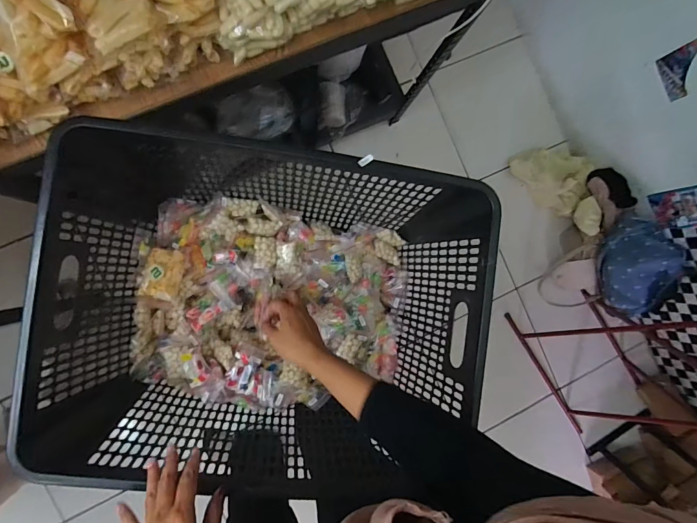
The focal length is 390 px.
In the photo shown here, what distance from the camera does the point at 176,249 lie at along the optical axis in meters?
0.67

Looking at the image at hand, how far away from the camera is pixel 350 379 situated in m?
0.50

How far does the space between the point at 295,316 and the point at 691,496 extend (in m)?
1.75

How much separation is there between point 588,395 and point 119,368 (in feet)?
5.40

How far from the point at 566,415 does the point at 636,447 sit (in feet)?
1.09

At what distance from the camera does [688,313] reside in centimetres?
131.0

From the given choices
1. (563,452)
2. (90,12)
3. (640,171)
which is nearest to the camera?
(90,12)

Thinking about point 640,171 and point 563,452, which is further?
point 563,452

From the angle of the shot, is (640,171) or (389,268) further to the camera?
(640,171)

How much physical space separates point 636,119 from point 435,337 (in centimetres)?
107.0

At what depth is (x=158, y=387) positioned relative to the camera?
2.202 feet

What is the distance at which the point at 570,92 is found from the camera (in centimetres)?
140.3

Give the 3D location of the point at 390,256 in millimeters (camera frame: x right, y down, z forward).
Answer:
(79, -8, 754)

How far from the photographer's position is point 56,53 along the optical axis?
0.46m

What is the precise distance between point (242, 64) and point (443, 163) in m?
0.88

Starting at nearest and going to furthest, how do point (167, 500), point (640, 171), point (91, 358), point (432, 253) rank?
point (167, 500) < point (91, 358) < point (432, 253) < point (640, 171)

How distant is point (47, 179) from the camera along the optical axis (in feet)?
1.46

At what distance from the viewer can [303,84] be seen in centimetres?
101.1

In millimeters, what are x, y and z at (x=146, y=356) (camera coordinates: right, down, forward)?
(-344, 162, 655)

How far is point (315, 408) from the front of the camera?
68.6 cm

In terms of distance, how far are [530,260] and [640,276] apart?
1.124 feet

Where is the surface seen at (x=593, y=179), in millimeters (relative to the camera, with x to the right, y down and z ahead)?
(803, -269, 1300)

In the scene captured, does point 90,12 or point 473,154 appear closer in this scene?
point 90,12
